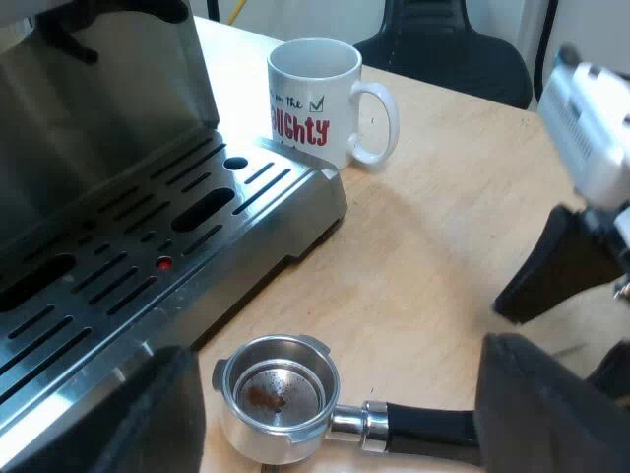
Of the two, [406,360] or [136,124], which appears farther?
[136,124]

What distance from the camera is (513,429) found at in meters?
0.10

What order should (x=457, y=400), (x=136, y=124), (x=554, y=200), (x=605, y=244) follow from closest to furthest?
(x=605, y=244) → (x=457, y=400) → (x=136, y=124) → (x=554, y=200)

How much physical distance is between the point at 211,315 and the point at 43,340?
9.4cm

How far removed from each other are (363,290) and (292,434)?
172mm

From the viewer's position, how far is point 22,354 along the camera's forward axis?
0.32 meters

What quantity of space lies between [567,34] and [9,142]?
4.700ft

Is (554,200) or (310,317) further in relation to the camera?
(554,200)

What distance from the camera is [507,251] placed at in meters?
0.47

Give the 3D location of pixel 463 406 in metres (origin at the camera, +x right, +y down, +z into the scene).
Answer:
(0.084, 0.093, 0.361)

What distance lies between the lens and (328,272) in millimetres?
448

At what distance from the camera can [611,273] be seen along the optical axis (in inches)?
11.48

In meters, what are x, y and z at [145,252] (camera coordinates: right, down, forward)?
(-0.113, 0.001, 0.379)

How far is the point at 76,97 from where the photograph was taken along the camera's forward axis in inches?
15.20

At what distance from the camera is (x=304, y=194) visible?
43.2 cm

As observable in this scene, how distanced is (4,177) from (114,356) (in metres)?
0.14

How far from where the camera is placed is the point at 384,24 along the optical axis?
1450 mm
